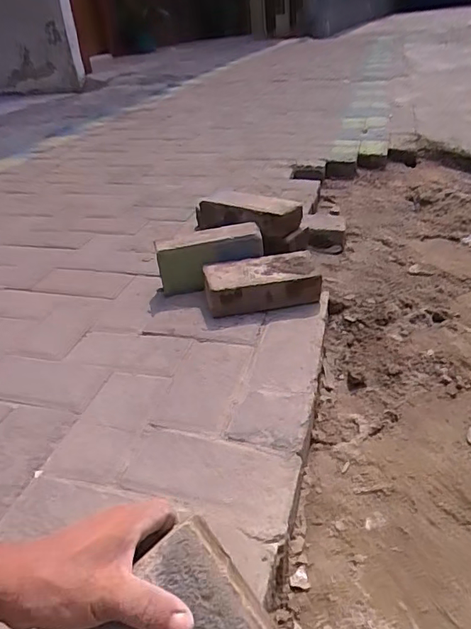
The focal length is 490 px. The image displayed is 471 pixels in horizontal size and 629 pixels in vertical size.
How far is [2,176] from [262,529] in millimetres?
1632

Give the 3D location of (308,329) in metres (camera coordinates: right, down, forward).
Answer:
(0.126, 0.025, 0.841)

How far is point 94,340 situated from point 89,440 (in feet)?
0.820

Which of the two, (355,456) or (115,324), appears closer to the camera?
(355,456)

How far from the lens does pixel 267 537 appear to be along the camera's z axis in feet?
1.708

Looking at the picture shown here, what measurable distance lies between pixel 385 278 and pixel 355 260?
0.109 meters

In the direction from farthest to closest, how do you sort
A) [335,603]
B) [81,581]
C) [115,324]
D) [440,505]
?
1. [115,324]
2. [440,505]
3. [335,603]
4. [81,581]

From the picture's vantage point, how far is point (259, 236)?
0.954m

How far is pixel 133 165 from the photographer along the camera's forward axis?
1774 millimetres

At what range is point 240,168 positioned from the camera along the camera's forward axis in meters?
1.697

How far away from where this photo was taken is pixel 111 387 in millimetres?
746

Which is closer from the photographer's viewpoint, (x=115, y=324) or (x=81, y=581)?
(x=81, y=581)

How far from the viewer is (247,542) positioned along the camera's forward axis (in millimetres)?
515

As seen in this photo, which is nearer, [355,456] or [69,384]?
[355,456]

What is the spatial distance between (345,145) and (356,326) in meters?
1.058

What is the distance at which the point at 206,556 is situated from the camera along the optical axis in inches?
12.56

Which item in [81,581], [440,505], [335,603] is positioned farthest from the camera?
[440,505]

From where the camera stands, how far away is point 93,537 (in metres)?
0.312

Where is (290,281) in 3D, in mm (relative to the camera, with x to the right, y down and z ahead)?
(99, -59, 877)

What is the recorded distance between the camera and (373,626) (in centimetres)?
48.6

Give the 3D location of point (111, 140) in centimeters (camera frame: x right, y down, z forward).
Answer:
(-50.5, -70.7, 199.2)

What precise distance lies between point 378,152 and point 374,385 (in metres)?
1.189

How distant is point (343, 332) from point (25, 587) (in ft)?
2.322
